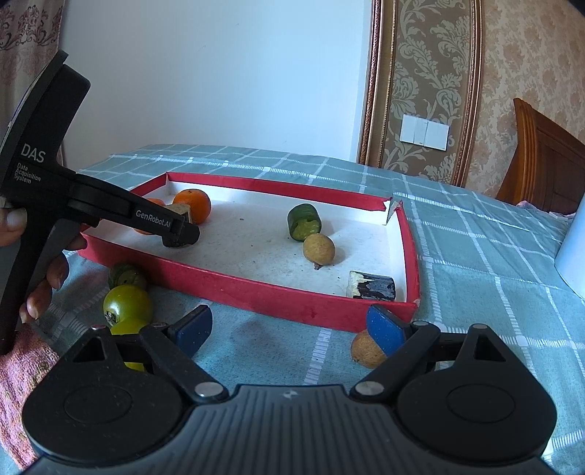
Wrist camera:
**Question:** Pick the item nearer the photo's left edge: the green round fruit at (x=127, y=300) or the tan round fruit at (x=317, y=246)?
**Answer:** The green round fruit

**Question:** Counting pixel columns from the left edge, does the green round fruit at (x=127, y=300) come after the middle column?
**Answer:** No

**Question:** If the gripper traveled in a straight line from the camera to each object, which trip would be shorter, the tan round fruit at (x=317, y=246) or the green round fruit at (x=127, y=300)?
**Answer:** The green round fruit

